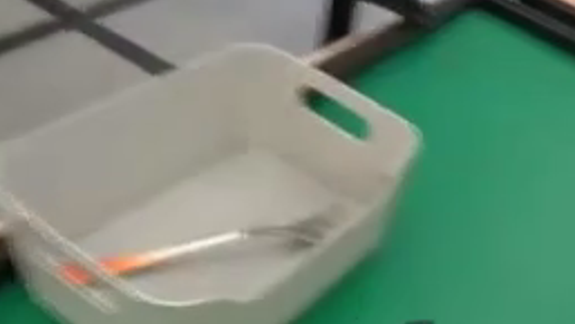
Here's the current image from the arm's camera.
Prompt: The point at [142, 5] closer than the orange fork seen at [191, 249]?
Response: No.

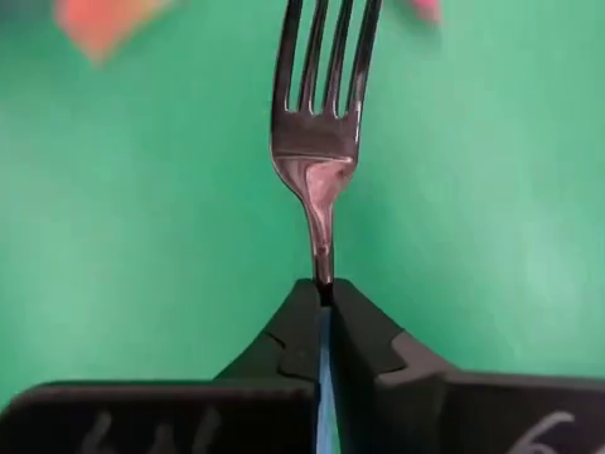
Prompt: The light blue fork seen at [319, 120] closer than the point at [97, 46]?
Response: Yes.

